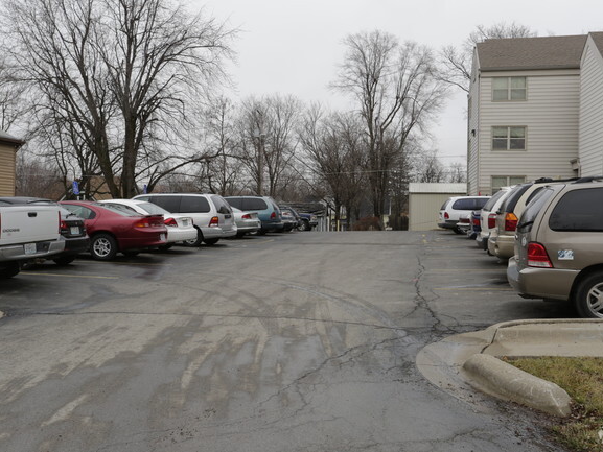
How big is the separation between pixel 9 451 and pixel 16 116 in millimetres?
38905

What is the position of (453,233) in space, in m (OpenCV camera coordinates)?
(7.26, 0.35, 29.88)

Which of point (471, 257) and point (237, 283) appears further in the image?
point (471, 257)

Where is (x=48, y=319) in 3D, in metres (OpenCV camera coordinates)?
(-3.30, 1.23, 8.00)

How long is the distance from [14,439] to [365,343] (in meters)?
3.81

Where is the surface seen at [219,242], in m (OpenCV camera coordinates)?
(-2.95, 0.61, 22.39)

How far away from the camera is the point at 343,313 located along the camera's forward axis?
334 inches

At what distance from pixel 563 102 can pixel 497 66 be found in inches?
148

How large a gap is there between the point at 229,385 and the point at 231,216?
1601 centimetres

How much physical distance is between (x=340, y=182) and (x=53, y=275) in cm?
5244

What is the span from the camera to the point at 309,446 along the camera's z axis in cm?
397

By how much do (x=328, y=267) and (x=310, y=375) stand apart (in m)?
8.38

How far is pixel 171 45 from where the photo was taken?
1336 inches

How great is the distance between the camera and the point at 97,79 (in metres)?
35.4

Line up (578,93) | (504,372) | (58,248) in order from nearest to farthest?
(504,372), (58,248), (578,93)

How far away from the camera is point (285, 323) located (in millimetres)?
7814

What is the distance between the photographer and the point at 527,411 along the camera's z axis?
4.68 meters

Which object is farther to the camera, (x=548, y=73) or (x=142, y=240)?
(x=548, y=73)

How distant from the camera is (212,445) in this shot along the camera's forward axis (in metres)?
3.95

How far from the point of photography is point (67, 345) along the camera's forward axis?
6.61 m

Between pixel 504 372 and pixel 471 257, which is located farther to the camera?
pixel 471 257

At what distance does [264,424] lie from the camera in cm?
434

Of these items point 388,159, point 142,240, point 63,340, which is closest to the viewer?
point 63,340
